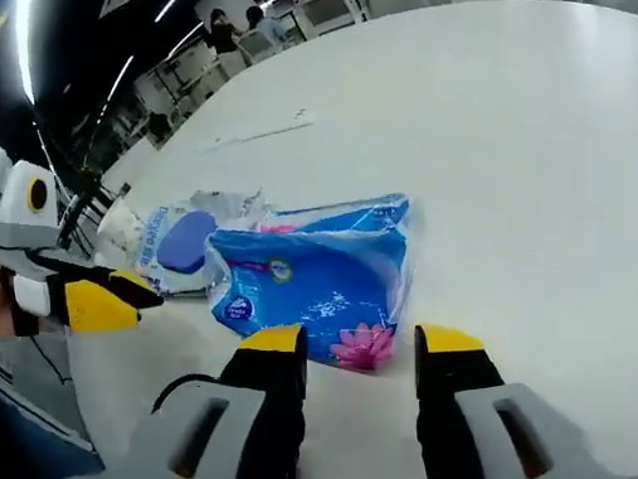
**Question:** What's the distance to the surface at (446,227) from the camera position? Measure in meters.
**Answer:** Depth: 0.147 meters.

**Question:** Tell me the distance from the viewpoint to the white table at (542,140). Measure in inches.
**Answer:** Close to 5.3 inches.

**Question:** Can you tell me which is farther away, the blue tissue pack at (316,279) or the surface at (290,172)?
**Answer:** The surface at (290,172), I'd say.

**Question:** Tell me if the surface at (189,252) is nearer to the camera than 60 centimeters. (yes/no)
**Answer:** yes

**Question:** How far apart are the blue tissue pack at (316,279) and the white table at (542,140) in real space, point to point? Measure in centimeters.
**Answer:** Around 19.2 centimeters.

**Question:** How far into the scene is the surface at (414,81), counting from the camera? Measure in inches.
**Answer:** Estimated at 10.2 inches.

